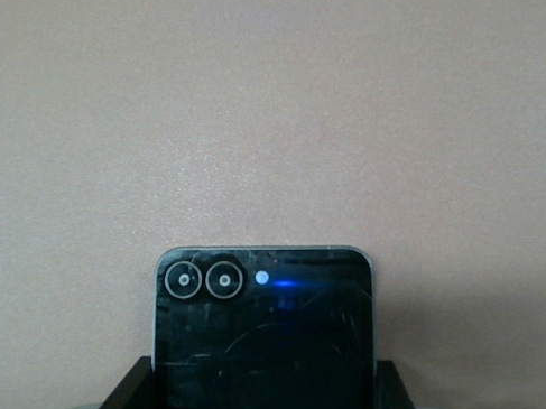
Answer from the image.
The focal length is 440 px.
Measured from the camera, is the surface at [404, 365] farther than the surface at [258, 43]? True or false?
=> false
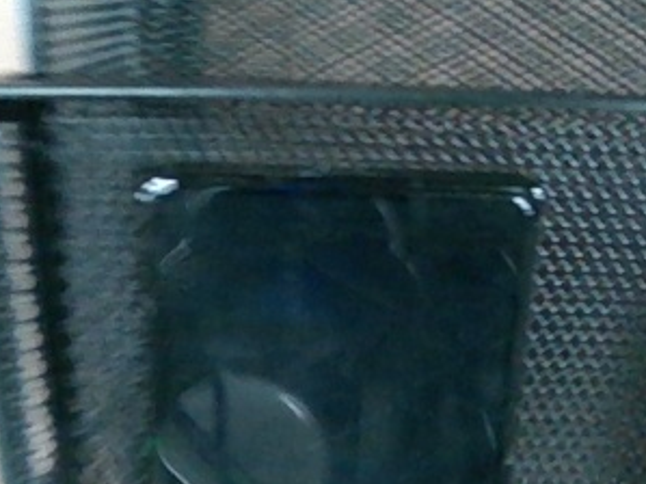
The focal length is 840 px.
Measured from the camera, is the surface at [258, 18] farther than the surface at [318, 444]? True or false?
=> true
